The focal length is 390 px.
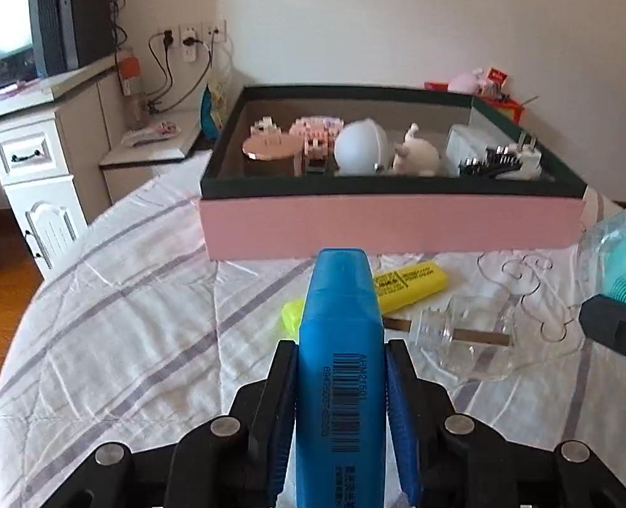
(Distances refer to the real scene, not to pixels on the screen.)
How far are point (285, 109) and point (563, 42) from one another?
149.5cm

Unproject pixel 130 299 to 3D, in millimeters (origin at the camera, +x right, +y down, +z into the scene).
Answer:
(-114, 28, 221)

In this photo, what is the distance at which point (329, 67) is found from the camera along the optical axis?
127.8 centimetres

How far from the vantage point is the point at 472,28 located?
3.875 ft

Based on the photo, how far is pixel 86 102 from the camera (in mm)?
937

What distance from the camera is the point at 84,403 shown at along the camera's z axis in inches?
6.35

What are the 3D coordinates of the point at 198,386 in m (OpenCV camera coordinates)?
(-0.057, 0.064, 0.177)

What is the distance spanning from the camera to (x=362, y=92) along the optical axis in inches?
16.28

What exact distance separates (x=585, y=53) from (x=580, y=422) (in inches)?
69.13

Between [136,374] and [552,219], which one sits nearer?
[136,374]

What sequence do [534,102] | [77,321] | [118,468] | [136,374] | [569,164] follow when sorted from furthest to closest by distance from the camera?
[569,164] → [534,102] → [77,321] → [136,374] → [118,468]

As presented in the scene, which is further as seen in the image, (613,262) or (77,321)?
(77,321)

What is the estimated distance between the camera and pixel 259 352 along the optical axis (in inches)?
7.68

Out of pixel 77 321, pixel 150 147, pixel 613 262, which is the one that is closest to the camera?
pixel 613 262

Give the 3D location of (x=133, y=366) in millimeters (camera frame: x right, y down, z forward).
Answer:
(-95, 58, 182)

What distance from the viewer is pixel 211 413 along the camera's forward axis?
0.165 metres

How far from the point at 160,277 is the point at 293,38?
1.238 metres

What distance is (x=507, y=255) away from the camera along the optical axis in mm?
259

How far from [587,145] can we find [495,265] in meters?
1.780

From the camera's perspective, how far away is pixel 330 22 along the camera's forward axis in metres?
1.179

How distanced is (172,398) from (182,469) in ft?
0.378

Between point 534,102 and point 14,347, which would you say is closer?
point 14,347

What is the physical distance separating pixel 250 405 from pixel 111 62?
4.439ft
